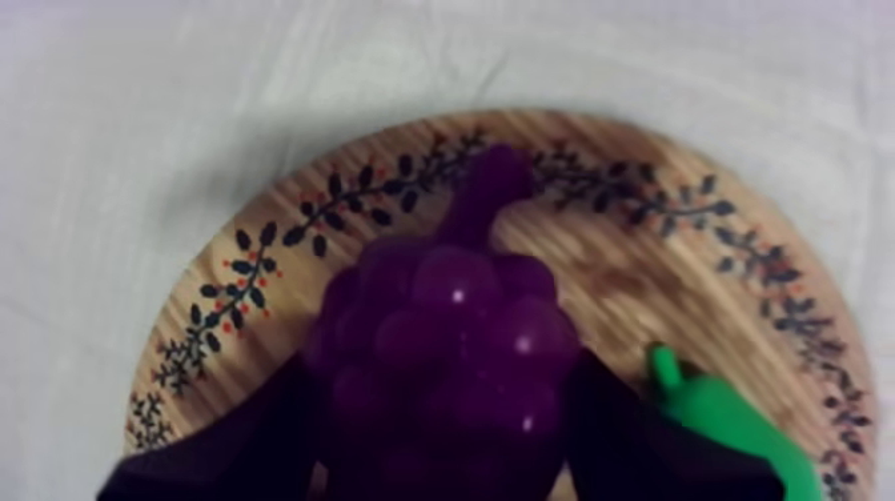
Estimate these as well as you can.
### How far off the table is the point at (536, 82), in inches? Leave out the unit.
0.0

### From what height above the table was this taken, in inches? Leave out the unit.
7.1

